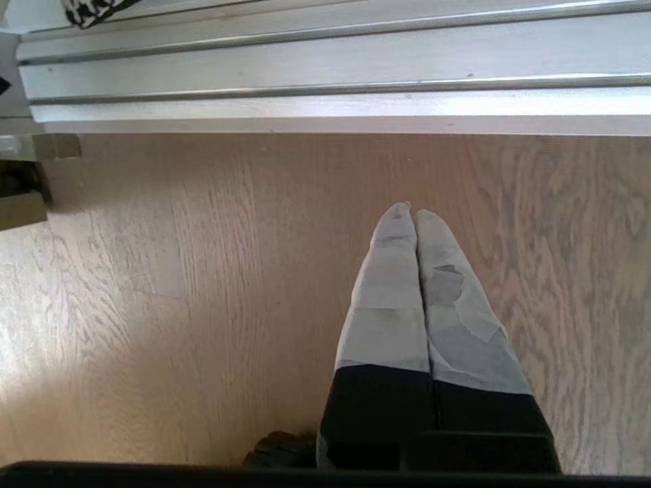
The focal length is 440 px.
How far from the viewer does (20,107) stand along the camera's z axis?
20.31 inches

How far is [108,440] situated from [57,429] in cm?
15.2

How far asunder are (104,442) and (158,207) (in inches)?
19.71

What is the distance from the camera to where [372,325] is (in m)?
0.088

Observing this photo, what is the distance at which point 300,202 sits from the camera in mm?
466

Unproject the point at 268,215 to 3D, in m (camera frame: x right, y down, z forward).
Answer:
(-0.061, -0.031, 0.492)

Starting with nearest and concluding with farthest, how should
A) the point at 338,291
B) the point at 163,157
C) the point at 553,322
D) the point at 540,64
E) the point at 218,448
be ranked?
the point at 540,64 < the point at 553,322 < the point at 338,291 < the point at 163,157 < the point at 218,448

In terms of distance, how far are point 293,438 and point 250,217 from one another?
27.2cm

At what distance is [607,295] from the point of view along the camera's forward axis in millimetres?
341

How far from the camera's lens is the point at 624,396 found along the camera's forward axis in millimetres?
356

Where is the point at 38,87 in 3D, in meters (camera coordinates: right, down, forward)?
(-0.305, -0.168, 0.505)

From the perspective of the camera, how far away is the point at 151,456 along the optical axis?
74.8cm

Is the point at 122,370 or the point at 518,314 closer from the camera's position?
the point at 518,314

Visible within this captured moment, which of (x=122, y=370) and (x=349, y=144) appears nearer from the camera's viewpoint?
(x=349, y=144)

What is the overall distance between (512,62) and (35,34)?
481mm

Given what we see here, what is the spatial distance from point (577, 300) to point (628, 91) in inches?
7.13

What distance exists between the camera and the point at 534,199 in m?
0.350

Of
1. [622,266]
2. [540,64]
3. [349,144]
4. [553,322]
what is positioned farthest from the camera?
[349,144]

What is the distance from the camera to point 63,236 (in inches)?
27.15

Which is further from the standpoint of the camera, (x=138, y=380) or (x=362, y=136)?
(x=138, y=380)

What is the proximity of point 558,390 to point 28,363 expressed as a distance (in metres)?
0.902

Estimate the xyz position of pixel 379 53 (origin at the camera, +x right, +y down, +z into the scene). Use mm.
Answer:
(40, -137, 313)

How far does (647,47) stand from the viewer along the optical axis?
0.235m
